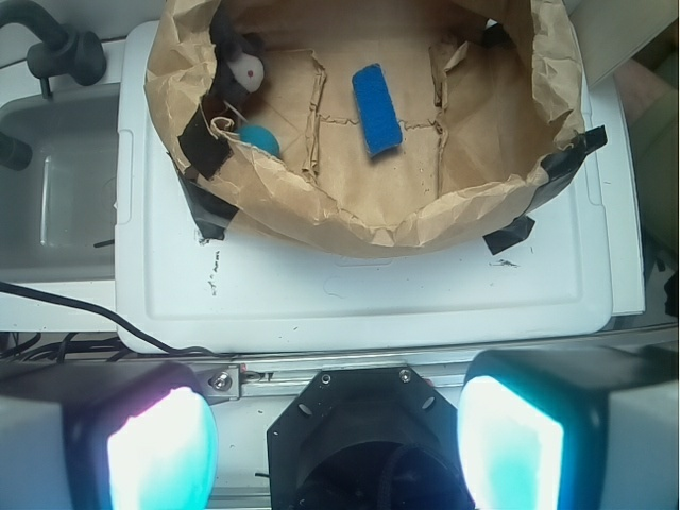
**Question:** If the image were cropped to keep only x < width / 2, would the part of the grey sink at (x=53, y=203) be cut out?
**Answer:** No

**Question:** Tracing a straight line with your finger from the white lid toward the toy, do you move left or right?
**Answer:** Left

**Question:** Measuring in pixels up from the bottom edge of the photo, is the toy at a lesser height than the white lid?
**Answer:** No

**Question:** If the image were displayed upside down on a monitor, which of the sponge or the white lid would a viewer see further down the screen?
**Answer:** The sponge

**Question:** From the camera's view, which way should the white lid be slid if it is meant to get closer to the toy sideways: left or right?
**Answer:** Left

